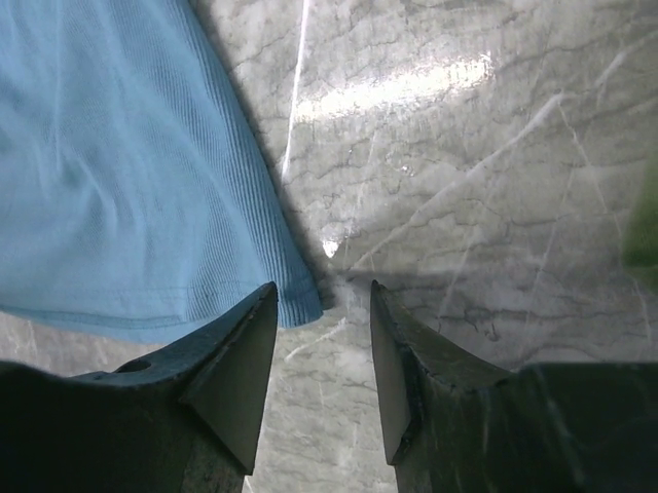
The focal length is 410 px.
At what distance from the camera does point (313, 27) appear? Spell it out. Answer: Thirteen centimetres
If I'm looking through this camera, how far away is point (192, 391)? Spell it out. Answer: Seven centimetres
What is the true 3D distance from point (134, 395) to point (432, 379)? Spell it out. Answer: Four centimetres
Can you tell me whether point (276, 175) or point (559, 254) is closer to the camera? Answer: Point (559, 254)
